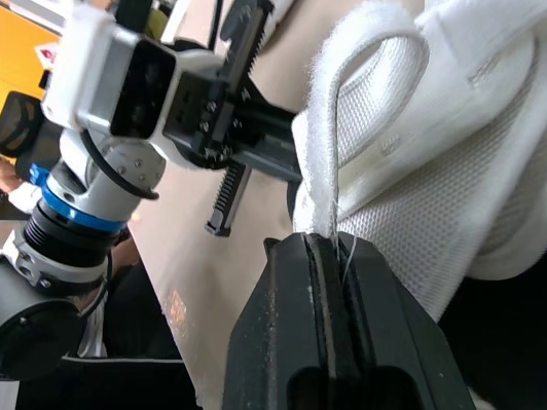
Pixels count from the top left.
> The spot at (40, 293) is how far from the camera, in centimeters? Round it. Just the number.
27
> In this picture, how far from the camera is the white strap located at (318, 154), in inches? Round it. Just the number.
4
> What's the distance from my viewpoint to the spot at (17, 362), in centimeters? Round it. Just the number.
27
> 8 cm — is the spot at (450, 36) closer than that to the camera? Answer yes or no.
no
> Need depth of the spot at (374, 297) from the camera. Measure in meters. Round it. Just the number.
0.07
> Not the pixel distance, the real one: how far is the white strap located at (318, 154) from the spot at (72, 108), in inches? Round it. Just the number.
4
